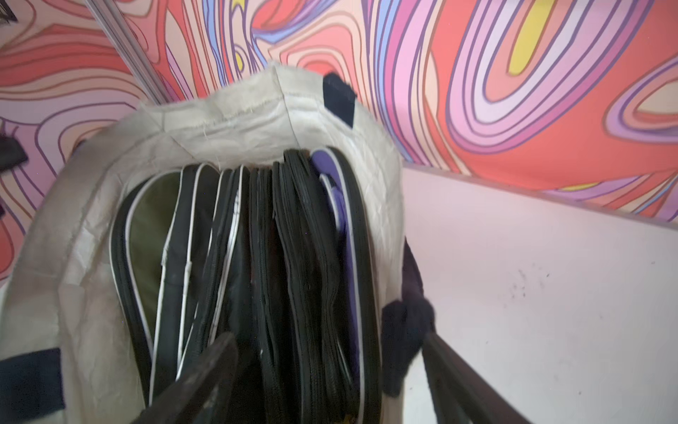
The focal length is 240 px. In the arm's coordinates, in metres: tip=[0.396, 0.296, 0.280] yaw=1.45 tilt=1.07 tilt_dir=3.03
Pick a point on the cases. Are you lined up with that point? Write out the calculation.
Cases: pixel (293, 239)
Spot straight below the gripper: (333, 377)
Offset right in the picture ~ -0.037 m
Offset up in the picture ~ 0.099 m
Picture right, in the arm's axes = (cos(yaw), sin(yaw)) = (cos(1.45), sin(1.45)) = (0.121, 0.993)
Picture up, in the arm's axes = (-sin(yaw), cos(yaw)) = (-0.993, 0.121)
Move = offset right * picture right + offset up * picture up = -0.037 * (0.121, 0.993) + 0.099 * (-0.993, 0.121) = (-0.103, -0.025) m
Target = tip + move = (0.396, 0.296) + (-0.103, -0.025) = (0.293, 0.271) m
Length of the move = sqrt((-0.103)**2 + (-0.025)**2) = 0.106 m
Lined up (within 0.02 m)? 0.106 >= 0.02, so no
